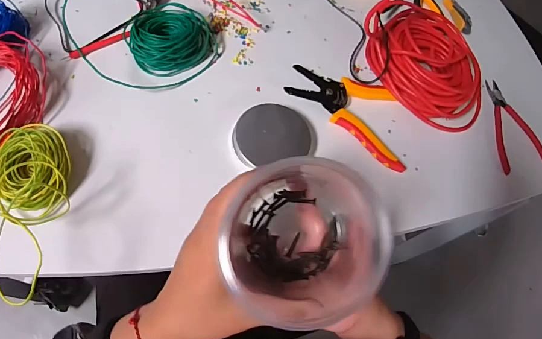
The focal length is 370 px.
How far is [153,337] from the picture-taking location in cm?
23.7

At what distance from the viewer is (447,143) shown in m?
0.434

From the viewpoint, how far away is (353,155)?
401mm

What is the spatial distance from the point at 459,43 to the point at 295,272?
1.323 ft

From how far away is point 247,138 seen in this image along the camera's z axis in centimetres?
38.9

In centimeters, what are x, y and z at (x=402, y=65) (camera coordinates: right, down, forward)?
(16.8, -12.5, 42.8)

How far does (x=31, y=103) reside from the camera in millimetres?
350

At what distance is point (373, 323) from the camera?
312mm

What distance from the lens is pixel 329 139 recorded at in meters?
0.404

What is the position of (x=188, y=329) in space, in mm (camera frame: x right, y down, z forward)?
(-54, 112, 235)

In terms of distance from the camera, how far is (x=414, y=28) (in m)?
0.450

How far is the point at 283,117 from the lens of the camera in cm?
40.3

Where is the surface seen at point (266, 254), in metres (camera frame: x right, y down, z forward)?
(-0.002, 0.070, 0.303)
